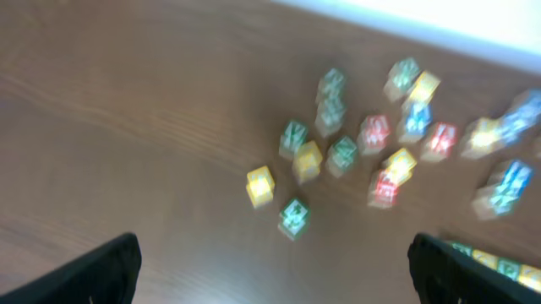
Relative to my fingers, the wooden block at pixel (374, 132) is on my right.
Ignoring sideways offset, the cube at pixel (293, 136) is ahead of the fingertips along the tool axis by 11 inches.
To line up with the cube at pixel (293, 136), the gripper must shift right.
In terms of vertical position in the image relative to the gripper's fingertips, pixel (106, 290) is further down.
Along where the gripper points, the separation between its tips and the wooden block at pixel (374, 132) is 12 inches.
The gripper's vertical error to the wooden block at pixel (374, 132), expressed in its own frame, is 3 inches down.
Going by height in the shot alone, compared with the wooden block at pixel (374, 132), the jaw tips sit lower.
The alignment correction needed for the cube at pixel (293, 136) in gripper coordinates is 1 inch right and 3 inches down.
